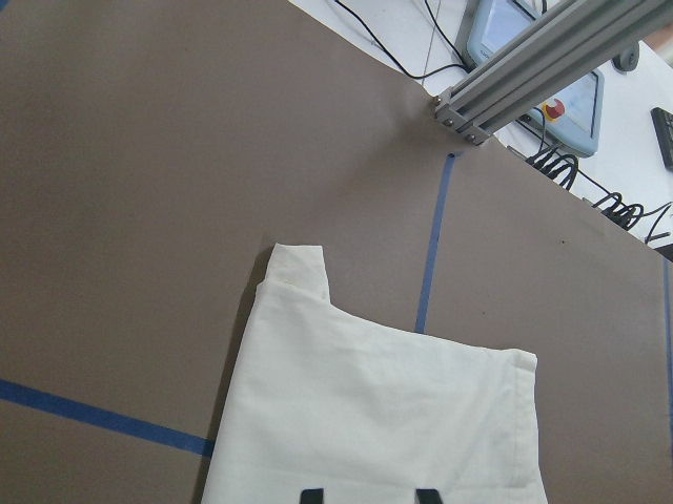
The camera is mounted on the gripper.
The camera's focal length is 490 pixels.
Query: distance camera the cloth at (379, 411)
Result: 39.3 cm.
Query: Along the viewing direction, how far away is point (208, 41)?
Result: 41.6 cm.
Query: Of point (599, 392) and point (120, 113), which lies nearer to the camera?
Result: Point (120, 113).
Query: Is the separation between the aluminium post at (526, 63) and the camera under 30 cm? Answer yes or no.
Result: No.
Query: Which is at less depth: point (510, 260) or point (139, 386)?
Result: Point (139, 386).
